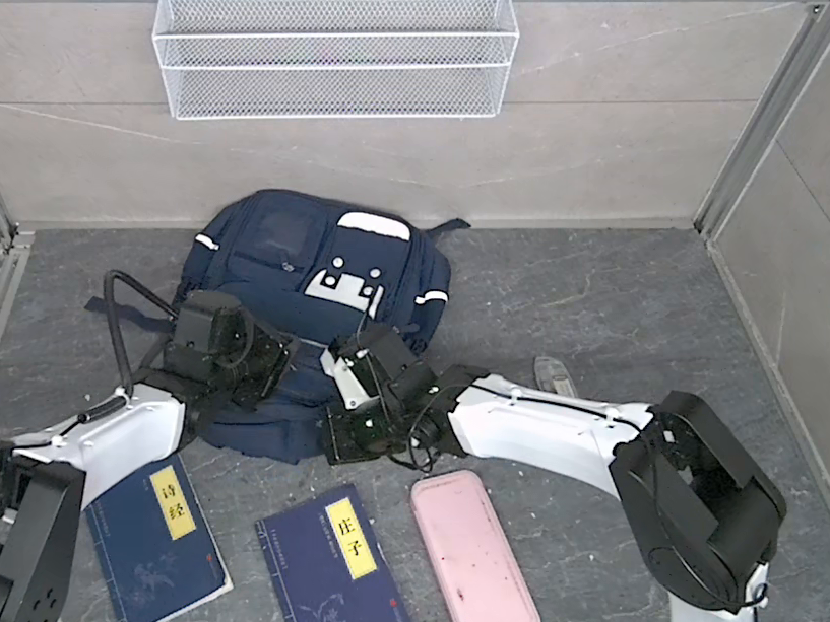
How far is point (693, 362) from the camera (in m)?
1.071
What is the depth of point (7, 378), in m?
1.048
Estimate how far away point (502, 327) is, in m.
1.100
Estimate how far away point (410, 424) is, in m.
0.701
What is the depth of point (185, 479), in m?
0.928
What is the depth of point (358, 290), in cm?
109.1
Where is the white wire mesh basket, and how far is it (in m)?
(372, 59), 0.901 m
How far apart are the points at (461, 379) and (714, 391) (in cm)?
54.0
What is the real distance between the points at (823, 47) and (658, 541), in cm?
81.3
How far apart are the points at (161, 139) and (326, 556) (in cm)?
65.9
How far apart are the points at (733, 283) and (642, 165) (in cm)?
25.9
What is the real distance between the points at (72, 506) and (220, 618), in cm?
42.2
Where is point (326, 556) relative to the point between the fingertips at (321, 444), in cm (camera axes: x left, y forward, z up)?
-0.6, -5.6, -12.0
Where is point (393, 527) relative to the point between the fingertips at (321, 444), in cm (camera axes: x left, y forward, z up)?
-8.8, -2.0, -9.7
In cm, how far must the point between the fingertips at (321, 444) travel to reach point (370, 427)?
14.2
